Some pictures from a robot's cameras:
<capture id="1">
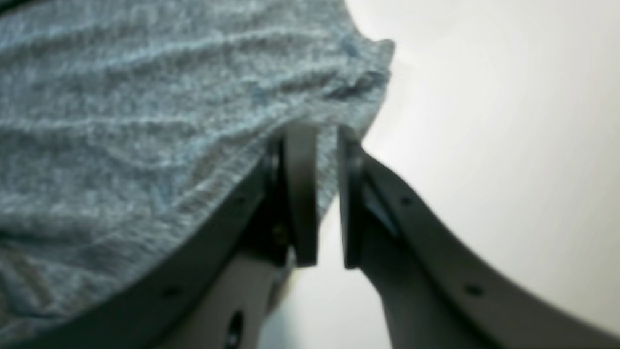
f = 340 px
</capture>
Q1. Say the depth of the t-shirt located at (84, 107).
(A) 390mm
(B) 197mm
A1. (B)

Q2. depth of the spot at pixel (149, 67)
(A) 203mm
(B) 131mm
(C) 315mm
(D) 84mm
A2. (A)

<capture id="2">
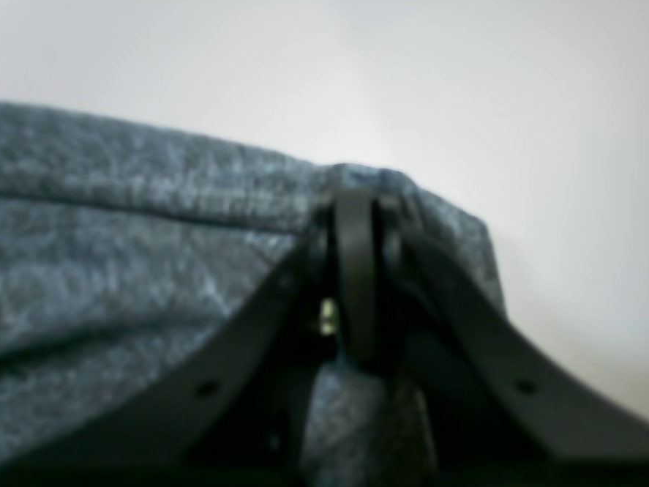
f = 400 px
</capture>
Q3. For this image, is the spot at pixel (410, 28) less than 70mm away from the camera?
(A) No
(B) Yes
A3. (A)

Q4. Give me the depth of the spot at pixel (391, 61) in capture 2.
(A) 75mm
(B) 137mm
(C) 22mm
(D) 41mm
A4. (B)

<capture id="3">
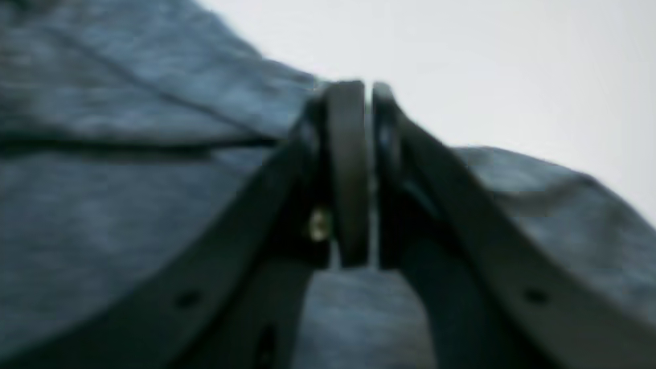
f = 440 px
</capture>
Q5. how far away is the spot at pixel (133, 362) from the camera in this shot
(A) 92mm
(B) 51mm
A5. (B)

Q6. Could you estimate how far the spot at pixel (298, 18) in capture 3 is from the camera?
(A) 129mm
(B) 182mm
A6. (B)

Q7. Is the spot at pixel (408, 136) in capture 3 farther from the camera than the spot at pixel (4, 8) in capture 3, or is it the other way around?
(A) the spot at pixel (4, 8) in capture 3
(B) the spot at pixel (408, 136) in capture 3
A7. (A)

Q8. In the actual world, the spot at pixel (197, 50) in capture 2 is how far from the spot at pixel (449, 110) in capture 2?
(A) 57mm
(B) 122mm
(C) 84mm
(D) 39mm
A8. (C)

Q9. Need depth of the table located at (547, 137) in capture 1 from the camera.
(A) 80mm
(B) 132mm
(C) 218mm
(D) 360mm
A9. (C)

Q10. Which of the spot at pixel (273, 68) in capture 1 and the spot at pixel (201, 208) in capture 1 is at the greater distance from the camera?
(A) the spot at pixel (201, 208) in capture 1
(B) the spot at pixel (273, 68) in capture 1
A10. (B)

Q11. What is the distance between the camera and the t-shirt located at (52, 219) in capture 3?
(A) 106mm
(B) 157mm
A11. (B)

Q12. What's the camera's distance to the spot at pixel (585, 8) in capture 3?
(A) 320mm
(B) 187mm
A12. (B)

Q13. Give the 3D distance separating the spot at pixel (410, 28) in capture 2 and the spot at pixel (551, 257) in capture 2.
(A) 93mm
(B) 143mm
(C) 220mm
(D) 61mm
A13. (A)

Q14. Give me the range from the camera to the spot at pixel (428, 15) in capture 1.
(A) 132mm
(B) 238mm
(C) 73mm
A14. (B)

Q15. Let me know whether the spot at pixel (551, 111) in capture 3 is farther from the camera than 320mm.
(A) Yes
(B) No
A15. (B)

